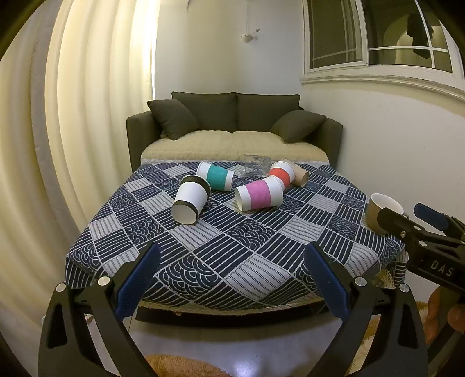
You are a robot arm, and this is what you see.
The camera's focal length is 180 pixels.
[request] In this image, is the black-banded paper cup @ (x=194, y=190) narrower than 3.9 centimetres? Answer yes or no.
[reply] No.
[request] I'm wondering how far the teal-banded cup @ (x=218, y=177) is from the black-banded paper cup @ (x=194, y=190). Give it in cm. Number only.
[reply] 10.4
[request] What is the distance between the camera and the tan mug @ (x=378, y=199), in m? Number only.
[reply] 0.342
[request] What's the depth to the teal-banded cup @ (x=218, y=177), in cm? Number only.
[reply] 45.1
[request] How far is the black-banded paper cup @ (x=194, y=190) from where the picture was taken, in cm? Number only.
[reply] 36.4
